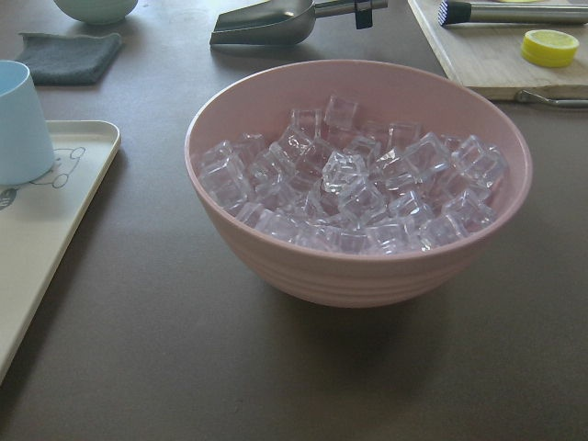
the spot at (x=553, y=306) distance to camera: 28.2 centimeters
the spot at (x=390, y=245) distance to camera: 22.3 centimeters
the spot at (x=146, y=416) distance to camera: 23.3 centimeters
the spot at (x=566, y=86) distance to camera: 46.0 centimeters
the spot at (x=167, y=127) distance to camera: 43.8 centimeters
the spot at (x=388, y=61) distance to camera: 54.4 centimeters
